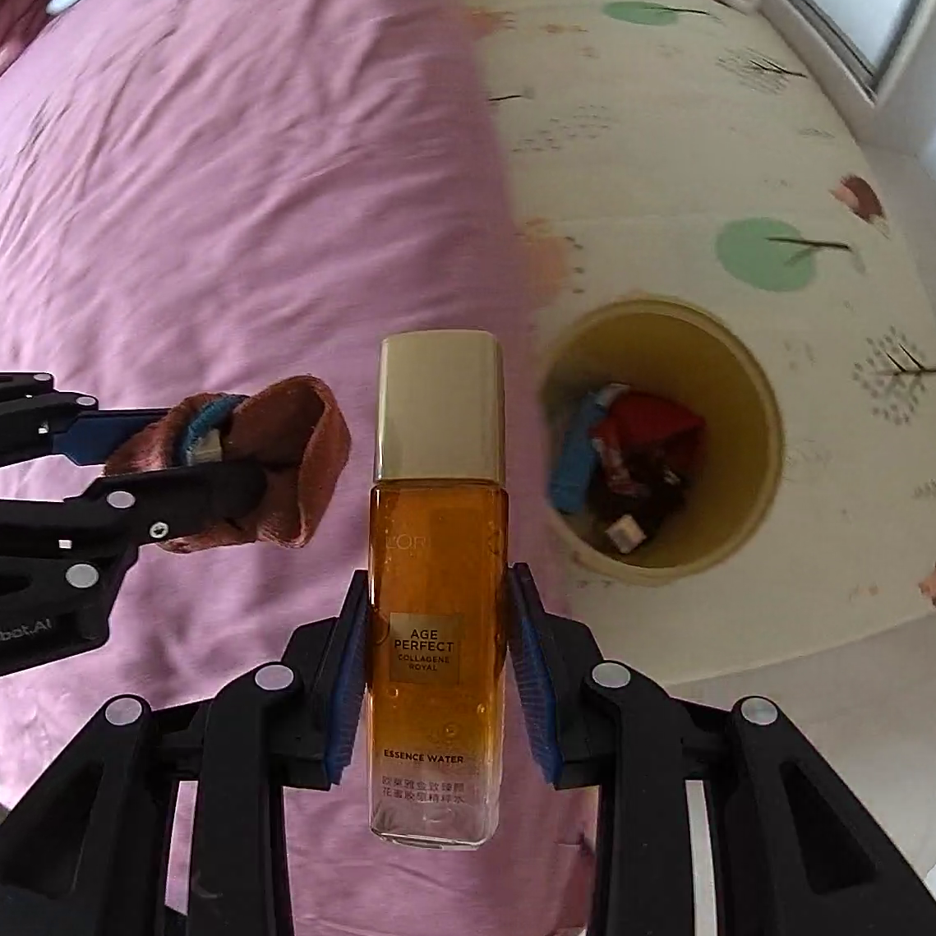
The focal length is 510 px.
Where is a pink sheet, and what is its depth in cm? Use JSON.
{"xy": [237, 172], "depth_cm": 31.2}
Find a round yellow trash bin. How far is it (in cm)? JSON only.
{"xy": [666, 347], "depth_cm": 54.2}
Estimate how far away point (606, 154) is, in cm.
79.0
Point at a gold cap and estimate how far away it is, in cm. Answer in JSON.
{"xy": [442, 380], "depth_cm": 11.2}
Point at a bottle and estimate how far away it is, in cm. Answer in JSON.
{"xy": [438, 558], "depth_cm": 10.3}
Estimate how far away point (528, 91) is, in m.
0.842
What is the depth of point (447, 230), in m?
0.279
